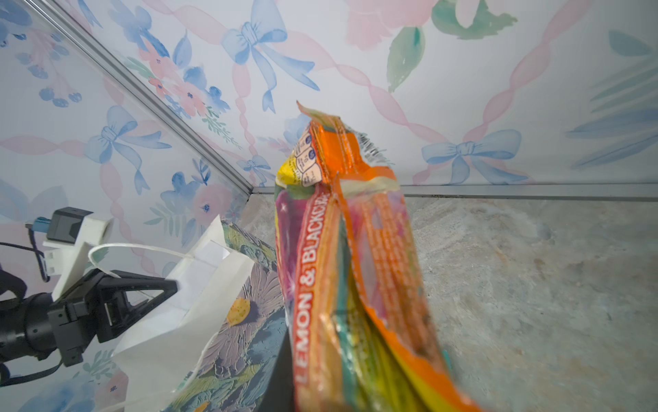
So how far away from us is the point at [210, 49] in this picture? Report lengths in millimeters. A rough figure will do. 440
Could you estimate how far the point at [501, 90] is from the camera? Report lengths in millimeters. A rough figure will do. 313
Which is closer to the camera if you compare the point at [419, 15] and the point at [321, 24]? point at [419, 15]
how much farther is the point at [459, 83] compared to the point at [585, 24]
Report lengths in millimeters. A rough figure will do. 86
